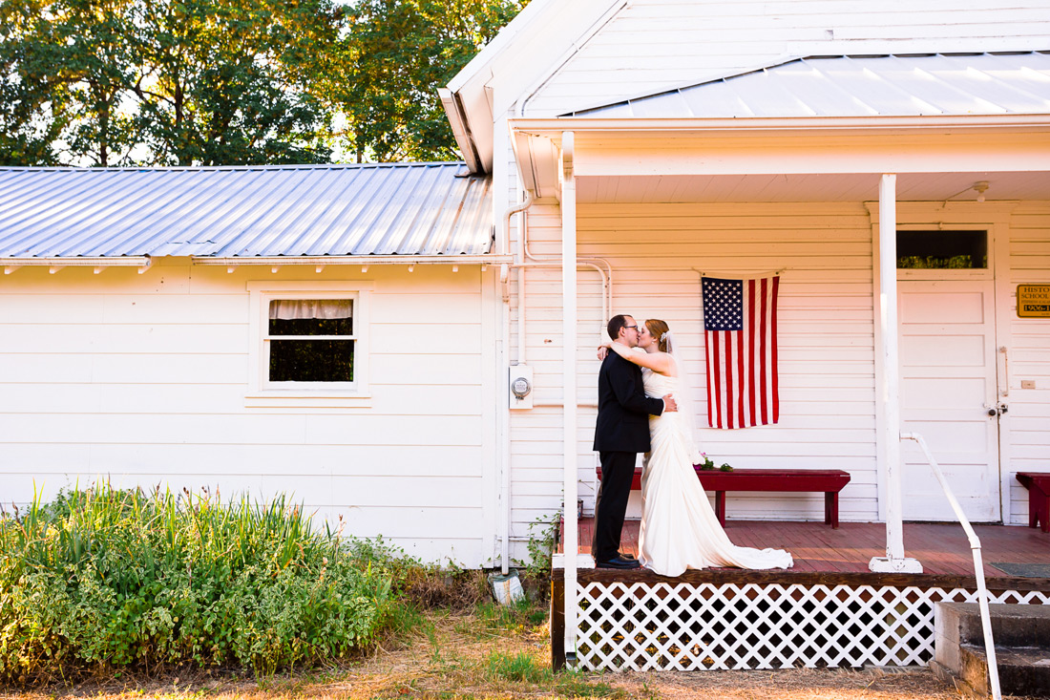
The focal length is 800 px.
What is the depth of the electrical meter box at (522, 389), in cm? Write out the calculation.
Endpoints: (521, 364), (521, 409)
Real size ~ 40.1 cm
Apparent size = 409 - 364 = 45 px
Distance = focal length * real size / apparent size = 800 * 40.1 / 45 = 712.9 cm
